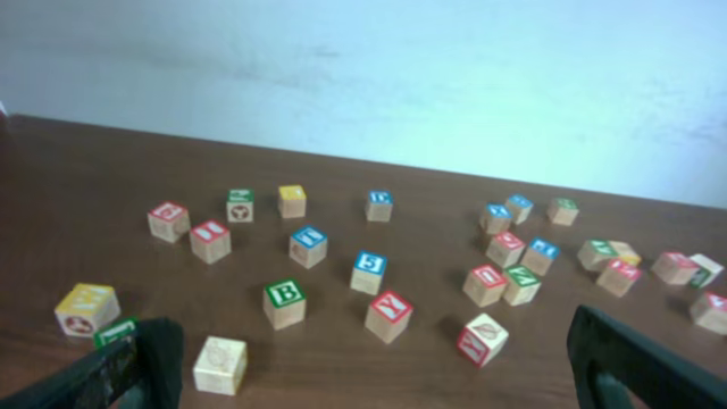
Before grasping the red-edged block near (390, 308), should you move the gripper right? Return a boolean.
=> True
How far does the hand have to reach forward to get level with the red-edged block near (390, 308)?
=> About 0.195 meters.
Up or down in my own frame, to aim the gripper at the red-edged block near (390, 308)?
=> Down.
